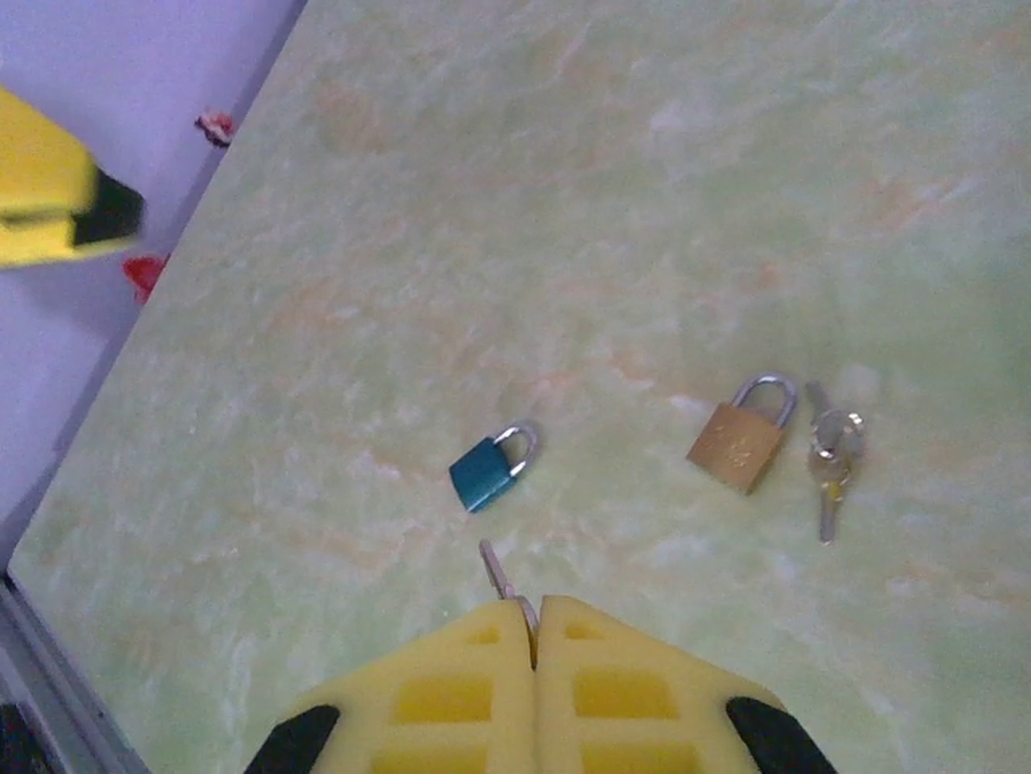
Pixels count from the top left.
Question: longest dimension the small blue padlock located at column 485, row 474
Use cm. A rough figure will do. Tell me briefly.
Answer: It comes to about 4 cm.

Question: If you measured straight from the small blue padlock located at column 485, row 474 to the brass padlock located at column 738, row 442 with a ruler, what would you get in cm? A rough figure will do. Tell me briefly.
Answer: roughly 11 cm

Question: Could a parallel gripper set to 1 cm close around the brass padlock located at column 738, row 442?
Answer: no

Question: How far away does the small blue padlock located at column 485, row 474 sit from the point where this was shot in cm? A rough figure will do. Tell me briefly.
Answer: It's 27 cm away.

